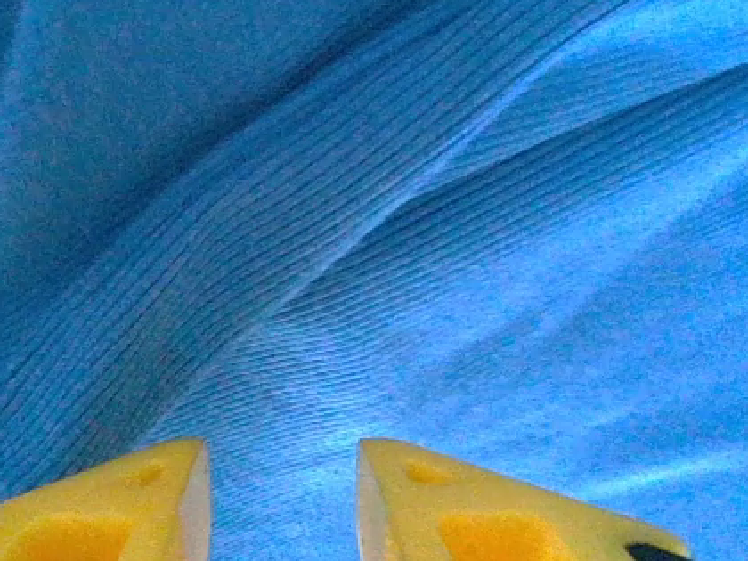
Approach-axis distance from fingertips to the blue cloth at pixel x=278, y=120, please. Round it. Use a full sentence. The approach depth from the fingertips to the blue cloth at pixel x=278, y=120 is about 2 centimeters.
